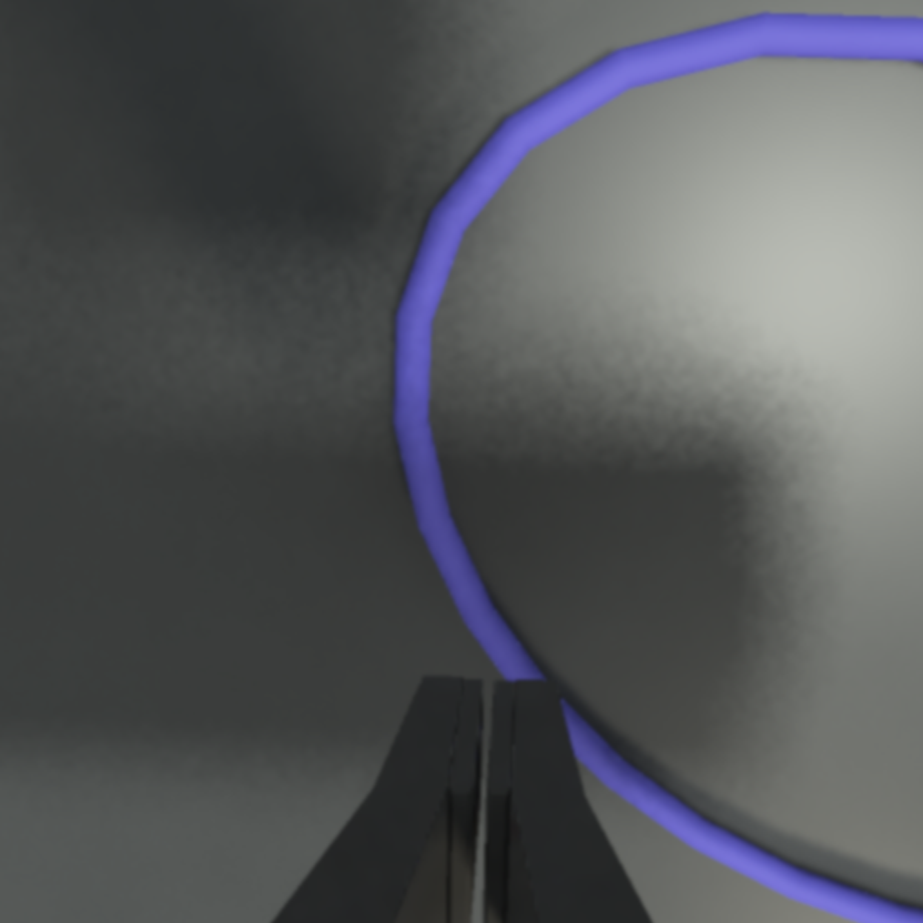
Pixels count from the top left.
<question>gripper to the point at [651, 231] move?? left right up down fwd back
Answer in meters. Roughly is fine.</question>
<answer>0.02 right, then 0.05 up, then 0.02 forward</answer>
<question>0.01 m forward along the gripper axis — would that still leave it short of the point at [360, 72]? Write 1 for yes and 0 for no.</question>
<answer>1</answer>
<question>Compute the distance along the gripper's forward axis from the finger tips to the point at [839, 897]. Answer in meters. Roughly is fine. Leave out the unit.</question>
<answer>0.02</answer>
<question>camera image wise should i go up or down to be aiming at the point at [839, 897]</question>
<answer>down</answer>
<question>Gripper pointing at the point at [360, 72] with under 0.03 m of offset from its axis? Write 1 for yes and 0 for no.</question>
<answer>0</answer>
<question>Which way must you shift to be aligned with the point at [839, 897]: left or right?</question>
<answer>right</answer>
